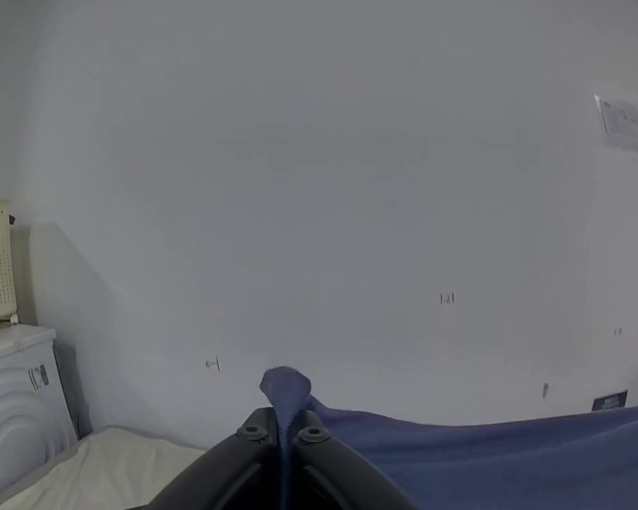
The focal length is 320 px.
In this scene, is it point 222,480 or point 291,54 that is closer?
point 222,480

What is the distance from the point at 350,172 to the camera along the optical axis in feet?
2.557

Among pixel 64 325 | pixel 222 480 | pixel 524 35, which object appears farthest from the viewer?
pixel 64 325

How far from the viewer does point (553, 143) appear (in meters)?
0.698

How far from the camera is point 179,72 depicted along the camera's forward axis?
2.703ft

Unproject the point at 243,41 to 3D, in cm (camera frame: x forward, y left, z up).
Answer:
(79.2, 20.7, 63.8)

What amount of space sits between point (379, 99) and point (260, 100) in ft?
1.036

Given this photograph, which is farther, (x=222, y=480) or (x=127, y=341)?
(x=127, y=341)

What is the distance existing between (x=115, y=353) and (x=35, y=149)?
939mm

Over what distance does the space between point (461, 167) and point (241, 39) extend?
0.717 metres

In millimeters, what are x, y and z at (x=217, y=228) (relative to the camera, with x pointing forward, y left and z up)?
(834, 275, 74)

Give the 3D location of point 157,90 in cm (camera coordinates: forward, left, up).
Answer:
(83.7, 49.9, 53.4)

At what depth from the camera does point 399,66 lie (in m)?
0.745

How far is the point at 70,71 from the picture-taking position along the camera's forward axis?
88.7 cm

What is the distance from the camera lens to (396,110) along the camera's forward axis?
75.5 cm

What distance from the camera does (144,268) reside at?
873 millimetres

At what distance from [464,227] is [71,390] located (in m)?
1.533

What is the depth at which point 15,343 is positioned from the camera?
2.131ft

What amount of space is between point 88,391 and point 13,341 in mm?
401

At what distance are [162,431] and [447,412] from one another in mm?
926

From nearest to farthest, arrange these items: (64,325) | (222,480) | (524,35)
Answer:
(222,480) < (524,35) < (64,325)

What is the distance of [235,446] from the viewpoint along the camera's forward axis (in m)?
0.078

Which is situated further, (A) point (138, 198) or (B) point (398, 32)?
(A) point (138, 198)
